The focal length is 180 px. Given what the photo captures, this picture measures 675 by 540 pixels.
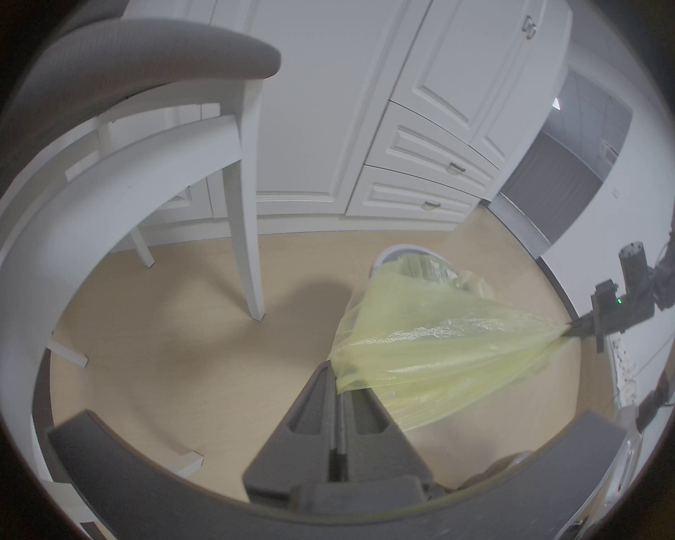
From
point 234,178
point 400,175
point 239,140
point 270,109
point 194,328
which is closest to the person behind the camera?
point 239,140

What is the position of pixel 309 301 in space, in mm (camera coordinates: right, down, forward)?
(-70, 80, 457)

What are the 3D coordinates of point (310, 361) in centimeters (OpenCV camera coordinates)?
(-5.8, 19.6, 36.4)

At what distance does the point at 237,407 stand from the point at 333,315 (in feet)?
0.968

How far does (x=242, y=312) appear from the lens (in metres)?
0.385

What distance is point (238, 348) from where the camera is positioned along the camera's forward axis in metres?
0.336

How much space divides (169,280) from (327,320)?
0.428 metres

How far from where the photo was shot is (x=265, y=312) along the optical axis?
0.404 meters

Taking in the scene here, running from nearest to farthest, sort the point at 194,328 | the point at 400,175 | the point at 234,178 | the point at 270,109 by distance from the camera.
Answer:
the point at 234,178 < the point at 270,109 < the point at 194,328 < the point at 400,175

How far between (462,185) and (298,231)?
726 millimetres

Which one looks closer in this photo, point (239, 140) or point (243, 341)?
point (239, 140)

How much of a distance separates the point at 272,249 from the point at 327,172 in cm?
27.4

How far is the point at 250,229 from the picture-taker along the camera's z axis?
0.203m

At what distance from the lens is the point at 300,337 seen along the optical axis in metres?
0.391

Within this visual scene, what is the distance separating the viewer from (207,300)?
0.374 metres

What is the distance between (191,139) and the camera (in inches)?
2.96

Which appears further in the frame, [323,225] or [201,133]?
[323,225]

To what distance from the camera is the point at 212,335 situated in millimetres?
332

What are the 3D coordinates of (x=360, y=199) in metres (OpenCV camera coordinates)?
(0.076, -0.229, 0.565)

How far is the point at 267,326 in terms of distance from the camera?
38.4cm

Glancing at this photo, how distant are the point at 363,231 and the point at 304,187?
317 millimetres

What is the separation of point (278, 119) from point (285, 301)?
1.359ft

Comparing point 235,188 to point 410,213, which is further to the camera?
point 410,213
